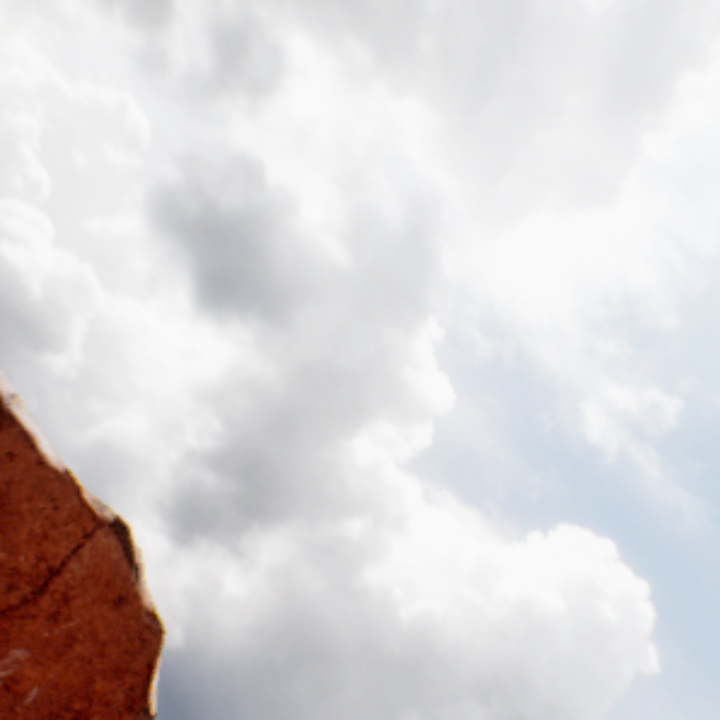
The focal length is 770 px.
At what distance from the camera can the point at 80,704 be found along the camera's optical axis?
20871mm

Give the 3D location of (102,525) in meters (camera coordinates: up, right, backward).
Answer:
(-3.86, -5.56, -18.46)

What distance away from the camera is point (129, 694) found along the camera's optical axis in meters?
21.8

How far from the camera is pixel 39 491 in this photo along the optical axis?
16.8m

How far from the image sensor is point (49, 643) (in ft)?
61.5

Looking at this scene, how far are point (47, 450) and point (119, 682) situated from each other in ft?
26.8

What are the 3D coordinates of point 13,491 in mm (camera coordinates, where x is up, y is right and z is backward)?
(-2711, -6526, -16413)

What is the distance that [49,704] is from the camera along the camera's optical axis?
19918 millimetres

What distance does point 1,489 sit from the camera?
16.2 m

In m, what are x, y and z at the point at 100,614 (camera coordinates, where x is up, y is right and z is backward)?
(-6.22, -5.97, -19.41)

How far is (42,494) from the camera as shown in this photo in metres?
16.9

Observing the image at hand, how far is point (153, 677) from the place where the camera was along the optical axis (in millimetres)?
22501

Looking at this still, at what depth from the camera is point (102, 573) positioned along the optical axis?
18960 millimetres
